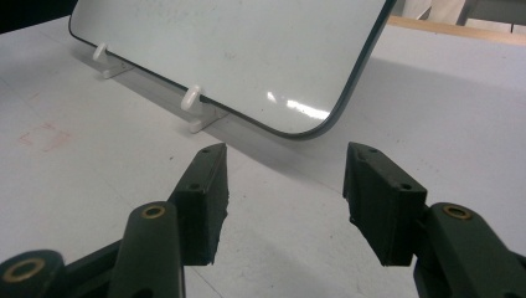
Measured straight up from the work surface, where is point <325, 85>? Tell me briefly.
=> It's 5.6 centimetres up.
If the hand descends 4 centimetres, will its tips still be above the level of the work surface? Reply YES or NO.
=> YES
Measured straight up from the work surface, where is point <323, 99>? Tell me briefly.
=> It's 5.0 centimetres up.
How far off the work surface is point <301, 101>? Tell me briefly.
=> Its height is 4.6 centimetres.
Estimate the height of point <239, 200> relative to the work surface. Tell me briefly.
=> It's 0.0 centimetres up.
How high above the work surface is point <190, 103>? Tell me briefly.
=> It's 2.9 centimetres up.
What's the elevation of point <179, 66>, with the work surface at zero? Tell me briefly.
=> It's 4.0 centimetres up.
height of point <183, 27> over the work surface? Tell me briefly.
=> It's 6.2 centimetres up.
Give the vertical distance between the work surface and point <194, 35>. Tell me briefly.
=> It's 6.0 centimetres up.
